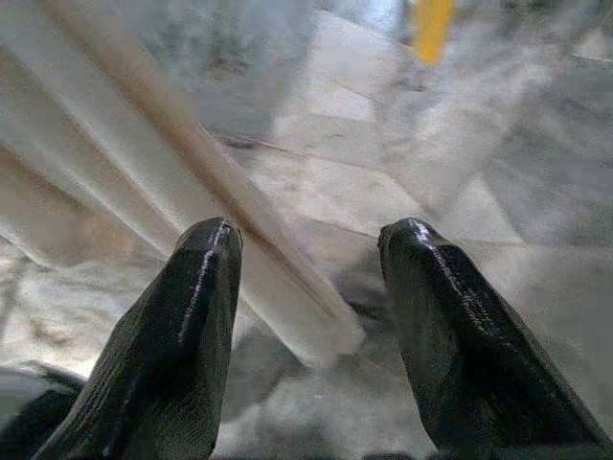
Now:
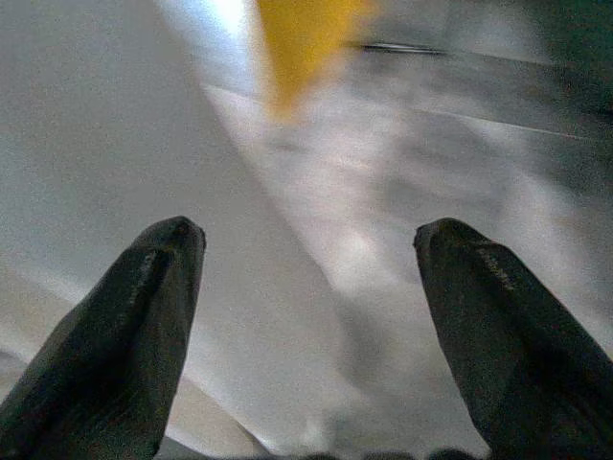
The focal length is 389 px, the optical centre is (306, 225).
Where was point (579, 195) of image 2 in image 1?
out of view
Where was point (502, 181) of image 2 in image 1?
out of view
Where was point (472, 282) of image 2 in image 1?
on the gripper
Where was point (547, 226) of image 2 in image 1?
out of view
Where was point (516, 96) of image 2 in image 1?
out of view
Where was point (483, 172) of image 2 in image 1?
out of view
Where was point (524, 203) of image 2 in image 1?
out of view
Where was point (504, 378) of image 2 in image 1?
on the gripper
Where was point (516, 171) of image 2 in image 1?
out of view
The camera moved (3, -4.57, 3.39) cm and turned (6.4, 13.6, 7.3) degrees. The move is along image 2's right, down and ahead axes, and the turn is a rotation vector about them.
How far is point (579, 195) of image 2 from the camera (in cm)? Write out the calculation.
In image 1: out of view, so can't triangulate
Depth by eye: about 89.5 cm
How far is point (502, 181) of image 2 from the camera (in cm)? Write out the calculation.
In image 1: out of view, so can't triangulate
Depth by eye: about 90.7 cm
